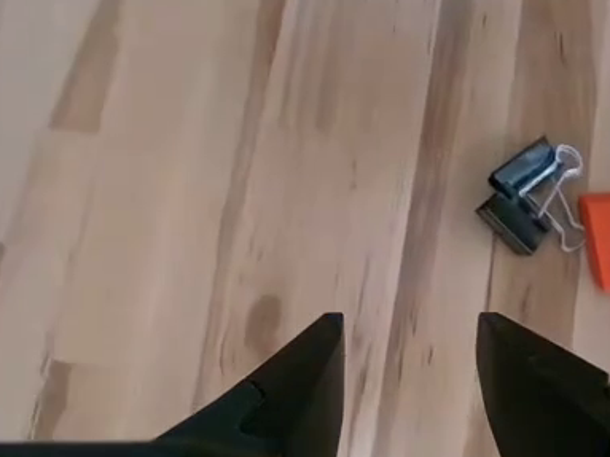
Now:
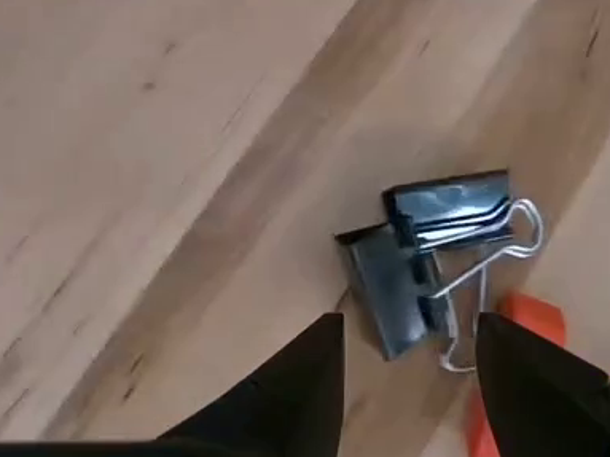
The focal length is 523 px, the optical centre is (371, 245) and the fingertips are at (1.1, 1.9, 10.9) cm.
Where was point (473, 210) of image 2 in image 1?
[537, 164]
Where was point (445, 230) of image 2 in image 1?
[528, 181]
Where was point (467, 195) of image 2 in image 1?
[530, 158]
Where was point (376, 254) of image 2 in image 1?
[499, 209]
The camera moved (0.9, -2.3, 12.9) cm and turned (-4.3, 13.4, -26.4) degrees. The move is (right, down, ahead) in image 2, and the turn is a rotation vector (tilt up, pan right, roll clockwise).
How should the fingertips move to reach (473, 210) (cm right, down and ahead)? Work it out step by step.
Same point in image 1: (537, 164)
Lens distortion: small
Without the rotation = (537, 164) rotated by (4.3, -13.4, 26.4) degrees = (441, 182)
Parallax in x = 441 - 473 = -32 px
Pixels from centre = 441 - 371 = 70 px
Depth = (focal length * move right - pixels from centre * move ahead) / parallax = (523 * 0.9 - 70 * 12.9) / (-32) = (470.7 - 903) / (-32) = -432.3 / (-32) = 13.5 cm
Right of the camera = (x - centre x) * depth / focal length = (473 - 371) * 13.5 / 523 = 2.6 cm
Down from the camera = (y - centre y) * depth / focal length = (210 - 245) * 13.5 / 523 = -0.9 cm
Offset = (right, down, depth) - fingertips = (2.6, -0.9, 13.5) - (1.1, 1.9, 10.9) = (1.5, -2.8, 2.6) cm
Between the fingers? no
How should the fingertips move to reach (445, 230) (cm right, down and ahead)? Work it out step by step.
Same point in image 1: (528, 181)
Lens distortion: small
Without the rotation = (528, 181) rotated by (4.3, -13.4, 26.4) degrees = (426, 193)
Parallax in y = 193 - 230 = -37 px
Pixels from centre = 193 - 245 = -52 px
Depth = (focal length * move down - pixels from centre * move ahead) / parallax = (523 * (-2.3) - (-52) * 12.9) / (-37) = (-1202.9 - (-670.8)) / (-37) = -532.1 / (-37) = 14.4 cm
Right of the camera = (x - centre x) * depth / focal length = (445 - 371) * 14.4 / 523 = 2.0 cm
Down from the camera = (y - centre y) * depth / focal length = (230 - 245) * 14.4 / 523 = -0.4 cm
Offset = (right, down, depth) - fingertips = (2.0, -0.4, 14.4) - (1.1, 1.9, 10.9) = (0.9, -2.3, 3.5) cm
Between the fingers? no
